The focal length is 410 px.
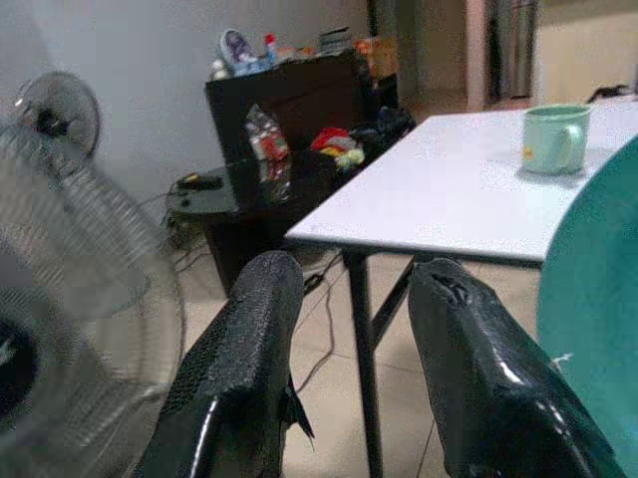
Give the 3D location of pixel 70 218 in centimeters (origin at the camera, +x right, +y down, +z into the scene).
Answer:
(-25.6, -2.1, 41.2)

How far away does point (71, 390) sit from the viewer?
0.401 meters

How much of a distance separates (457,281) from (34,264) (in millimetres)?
438

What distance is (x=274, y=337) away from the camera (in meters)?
0.065

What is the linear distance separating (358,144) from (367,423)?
1055mm

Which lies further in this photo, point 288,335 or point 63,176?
point 63,176

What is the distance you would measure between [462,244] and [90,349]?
1.308ft

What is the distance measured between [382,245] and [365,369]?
28.5 cm

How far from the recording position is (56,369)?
391 millimetres

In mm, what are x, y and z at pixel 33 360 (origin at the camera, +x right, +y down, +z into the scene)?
(-268, 113, 376)

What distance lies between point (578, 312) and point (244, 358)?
190mm

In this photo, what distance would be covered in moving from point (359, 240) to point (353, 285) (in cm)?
11.6

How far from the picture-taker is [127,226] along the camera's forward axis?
450 mm

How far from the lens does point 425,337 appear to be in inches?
3.25

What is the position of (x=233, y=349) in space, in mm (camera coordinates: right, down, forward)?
(-14, 17, 63)

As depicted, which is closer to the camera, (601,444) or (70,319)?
(601,444)

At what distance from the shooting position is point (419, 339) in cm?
8.8

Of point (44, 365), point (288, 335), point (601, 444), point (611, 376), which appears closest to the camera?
point (601, 444)

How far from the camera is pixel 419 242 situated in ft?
1.458

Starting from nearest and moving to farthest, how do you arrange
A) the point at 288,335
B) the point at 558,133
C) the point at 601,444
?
1. the point at 601,444
2. the point at 288,335
3. the point at 558,133

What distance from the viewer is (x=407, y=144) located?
0.815 m

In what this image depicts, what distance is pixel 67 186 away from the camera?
0.410 m

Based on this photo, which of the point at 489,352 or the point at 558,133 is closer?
the point at 489,352
